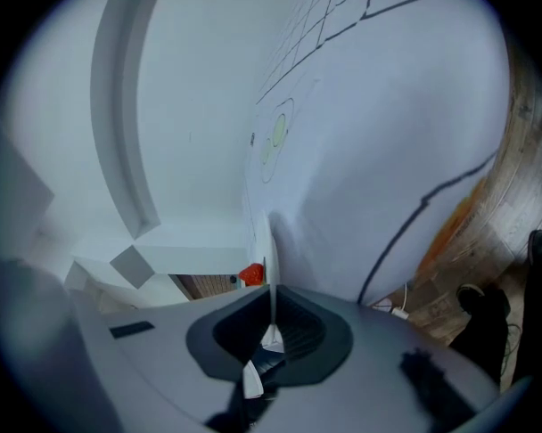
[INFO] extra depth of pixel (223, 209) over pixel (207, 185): 0.120 m
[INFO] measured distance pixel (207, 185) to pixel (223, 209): 0.182 m
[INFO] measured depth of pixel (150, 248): 0.717 m
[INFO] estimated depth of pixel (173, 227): 0.818 m
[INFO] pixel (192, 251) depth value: 0.793 m
